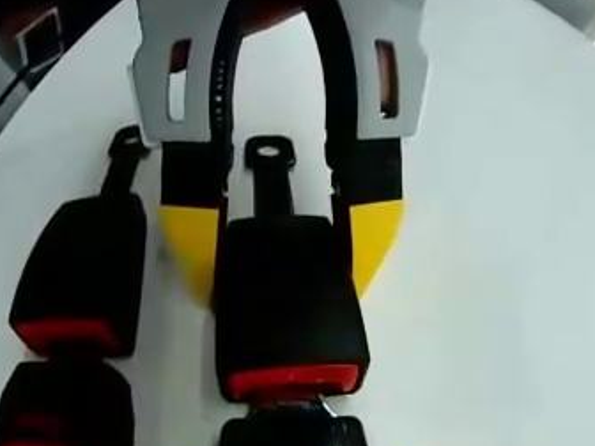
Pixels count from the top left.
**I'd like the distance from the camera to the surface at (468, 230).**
0.202m

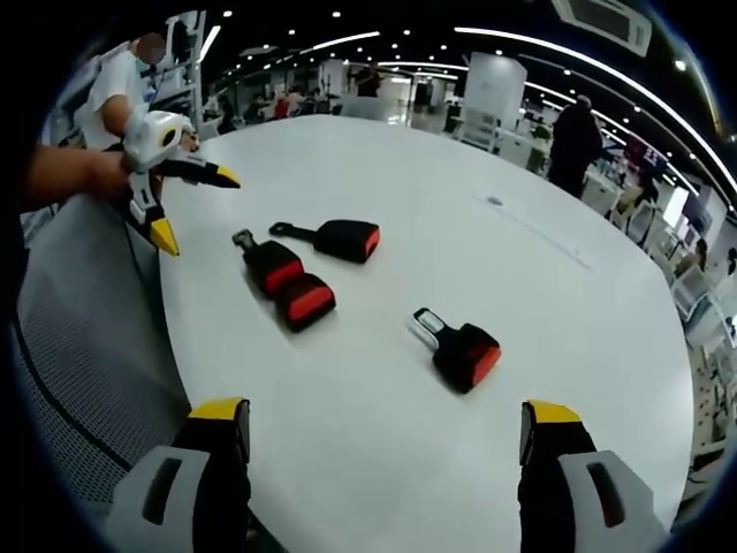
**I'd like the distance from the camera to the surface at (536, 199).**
0.578m

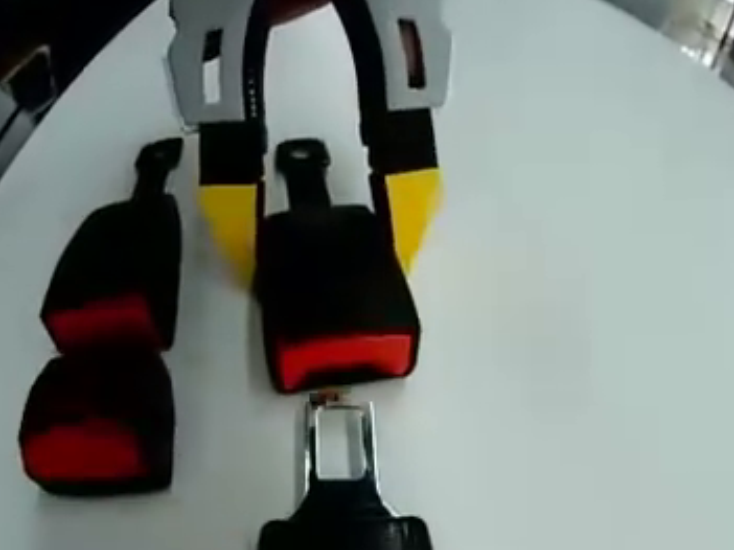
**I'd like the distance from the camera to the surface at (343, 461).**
0.137m

